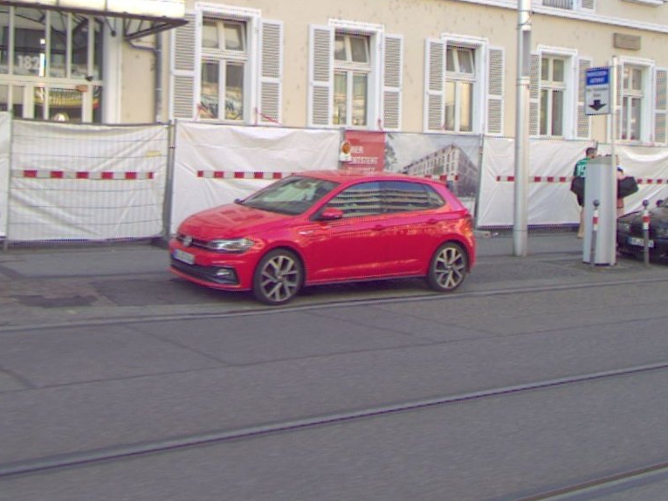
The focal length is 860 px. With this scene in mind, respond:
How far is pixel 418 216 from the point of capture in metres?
11.0

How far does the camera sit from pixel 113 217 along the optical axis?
13.3 meters

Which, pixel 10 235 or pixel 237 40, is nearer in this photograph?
pixel 10 235

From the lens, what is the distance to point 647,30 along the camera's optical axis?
22403 millimetres

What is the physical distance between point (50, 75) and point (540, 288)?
816 centimetres

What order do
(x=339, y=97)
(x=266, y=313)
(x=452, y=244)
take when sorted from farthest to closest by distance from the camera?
(x=339, y=97)
(x=452, y=244)
(x=266, y=313)

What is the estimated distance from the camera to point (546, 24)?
20214 millimetres

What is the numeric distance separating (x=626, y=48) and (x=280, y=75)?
10347 mm

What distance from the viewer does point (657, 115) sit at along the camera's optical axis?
2277 centimetres

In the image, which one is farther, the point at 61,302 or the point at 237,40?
the point at 237,40

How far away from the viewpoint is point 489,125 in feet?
63.2

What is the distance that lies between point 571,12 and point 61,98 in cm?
1212

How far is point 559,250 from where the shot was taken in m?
15.2

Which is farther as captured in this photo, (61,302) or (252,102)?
(252,102)

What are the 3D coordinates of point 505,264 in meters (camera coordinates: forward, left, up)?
(13.17, -2.48, -0.19)

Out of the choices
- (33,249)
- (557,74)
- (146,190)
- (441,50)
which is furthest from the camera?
(557,74)

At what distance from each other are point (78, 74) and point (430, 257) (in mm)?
6631

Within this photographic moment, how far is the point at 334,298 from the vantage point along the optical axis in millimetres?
10019

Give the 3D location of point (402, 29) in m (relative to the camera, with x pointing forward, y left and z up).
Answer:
(17.59, -1.39, 4.36)

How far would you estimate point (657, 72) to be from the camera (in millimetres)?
22685

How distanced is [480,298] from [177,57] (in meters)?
7.30

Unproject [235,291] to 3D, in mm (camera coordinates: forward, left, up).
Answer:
(9920, 1155, -446)

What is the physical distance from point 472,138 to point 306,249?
343 inches
